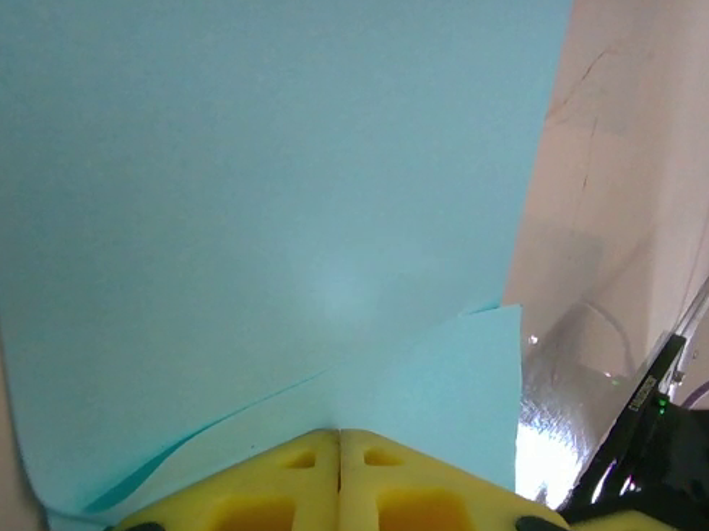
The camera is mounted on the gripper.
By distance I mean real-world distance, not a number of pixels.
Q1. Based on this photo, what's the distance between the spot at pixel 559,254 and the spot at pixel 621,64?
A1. It comes to 5.2 cm.

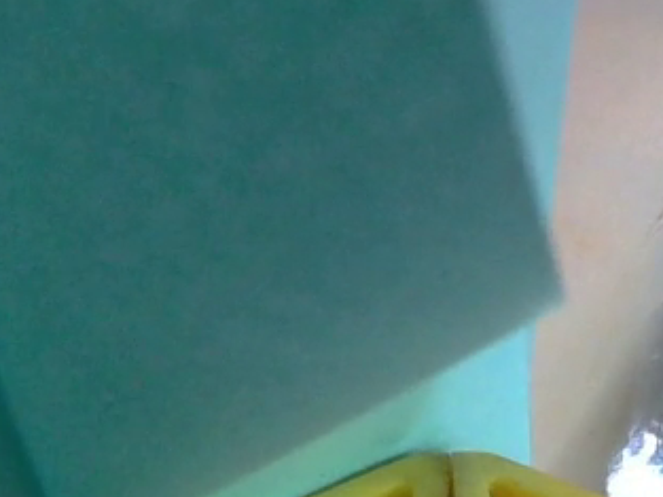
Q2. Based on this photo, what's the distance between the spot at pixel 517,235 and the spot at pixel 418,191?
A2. It comes to 2.0 cm.

